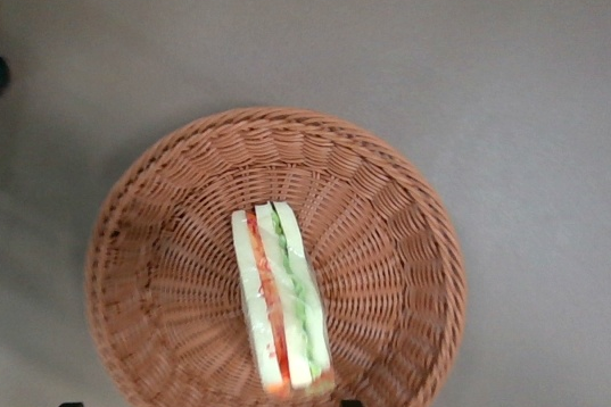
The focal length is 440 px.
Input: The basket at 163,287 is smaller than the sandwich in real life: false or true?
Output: false
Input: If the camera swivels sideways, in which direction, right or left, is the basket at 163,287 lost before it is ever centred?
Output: right
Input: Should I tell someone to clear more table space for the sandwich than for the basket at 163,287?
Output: no
